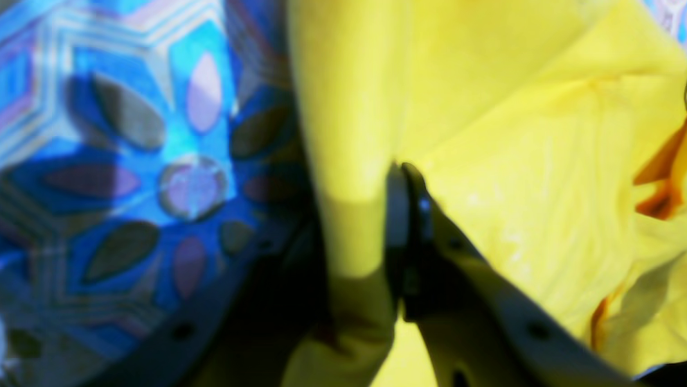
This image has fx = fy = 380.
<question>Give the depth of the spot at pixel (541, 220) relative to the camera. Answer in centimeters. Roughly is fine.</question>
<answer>Depth: 17 centimeters.</answer>
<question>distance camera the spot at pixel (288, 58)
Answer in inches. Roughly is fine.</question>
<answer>4 inches from the camera.</answer>
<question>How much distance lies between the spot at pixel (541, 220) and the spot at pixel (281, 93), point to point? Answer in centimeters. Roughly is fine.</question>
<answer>The distance is about 13 centimeters.</answer>
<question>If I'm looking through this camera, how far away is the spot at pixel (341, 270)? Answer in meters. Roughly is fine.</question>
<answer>Somewhere near 0.09 meters.</answer>
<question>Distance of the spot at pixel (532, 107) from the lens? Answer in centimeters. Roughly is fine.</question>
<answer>Looks like 16 centimeters.</answer>
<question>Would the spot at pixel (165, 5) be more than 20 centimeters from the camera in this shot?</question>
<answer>no</answer>
